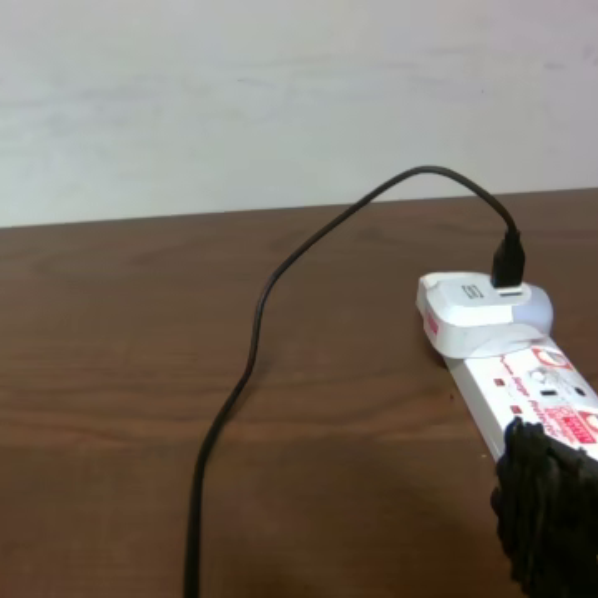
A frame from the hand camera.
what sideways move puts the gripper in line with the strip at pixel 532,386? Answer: Right 17 cm
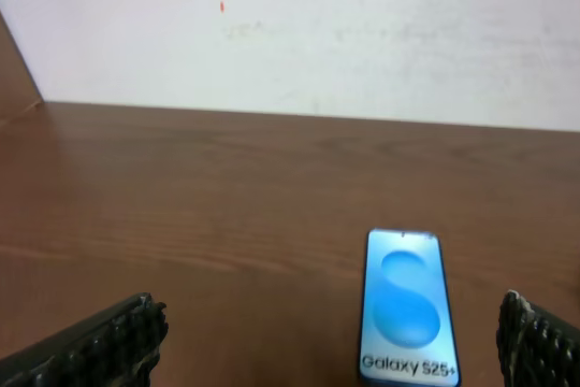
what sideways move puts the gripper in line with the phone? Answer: Right 6 cm
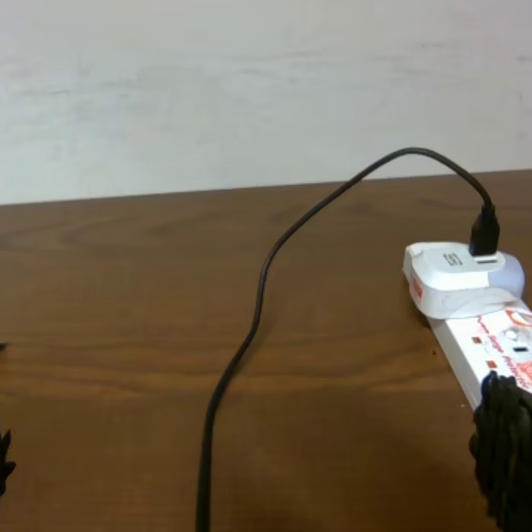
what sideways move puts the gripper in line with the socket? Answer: Right 18 cm
